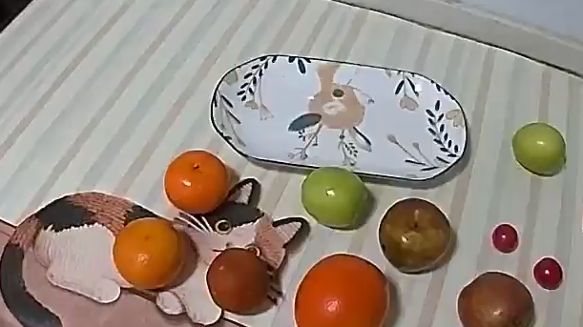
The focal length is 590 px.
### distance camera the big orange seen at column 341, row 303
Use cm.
Approx. 44.8 cm.

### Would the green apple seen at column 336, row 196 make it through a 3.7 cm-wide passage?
No.

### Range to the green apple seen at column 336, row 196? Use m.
Approx. 0.529 m.

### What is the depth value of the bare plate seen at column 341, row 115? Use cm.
Approx. 63.3 cm.

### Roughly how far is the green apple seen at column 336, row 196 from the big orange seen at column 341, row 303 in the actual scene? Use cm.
Approx. 11.5 cm.

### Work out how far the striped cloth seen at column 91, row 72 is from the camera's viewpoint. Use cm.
Approx. 69.3 cm.

